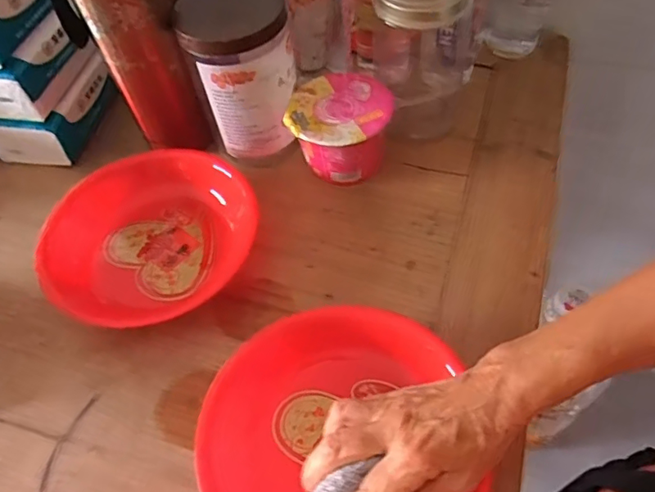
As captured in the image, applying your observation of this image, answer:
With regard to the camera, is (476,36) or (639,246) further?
(639,246)

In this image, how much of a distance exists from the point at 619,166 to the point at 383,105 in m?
0.469

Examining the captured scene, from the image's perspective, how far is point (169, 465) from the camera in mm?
396

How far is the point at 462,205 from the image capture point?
0.506 metres

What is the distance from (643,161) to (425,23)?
0.489m

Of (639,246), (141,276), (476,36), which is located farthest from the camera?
(639,246)

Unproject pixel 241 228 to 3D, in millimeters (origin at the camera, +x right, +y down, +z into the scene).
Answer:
(-78, -15, 482)

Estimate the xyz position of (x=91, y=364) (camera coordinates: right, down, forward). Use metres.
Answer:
(-0.197, 0.099, 0.451)

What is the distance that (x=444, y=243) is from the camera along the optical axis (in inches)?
19.12

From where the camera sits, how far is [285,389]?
40.3 centimetres

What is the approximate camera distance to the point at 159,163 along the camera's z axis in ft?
1.721

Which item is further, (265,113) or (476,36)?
(476,36)

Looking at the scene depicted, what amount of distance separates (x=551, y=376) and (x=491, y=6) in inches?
17.69

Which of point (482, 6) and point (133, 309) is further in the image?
point (482, 6)

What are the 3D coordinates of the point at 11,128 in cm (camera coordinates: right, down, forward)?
(-31.4, -11.6, 54.0)

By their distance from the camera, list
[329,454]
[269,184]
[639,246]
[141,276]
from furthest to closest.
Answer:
[639,246] > [269,184] > [141,276] > [329,454]

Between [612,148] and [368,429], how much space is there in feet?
2.039

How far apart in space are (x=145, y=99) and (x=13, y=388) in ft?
0.904

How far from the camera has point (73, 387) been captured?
0.440 metres

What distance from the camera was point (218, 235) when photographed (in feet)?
1.616

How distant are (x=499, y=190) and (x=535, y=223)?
5.0cm

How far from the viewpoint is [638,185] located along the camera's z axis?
790mm

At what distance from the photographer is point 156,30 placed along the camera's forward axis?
1.534 ft
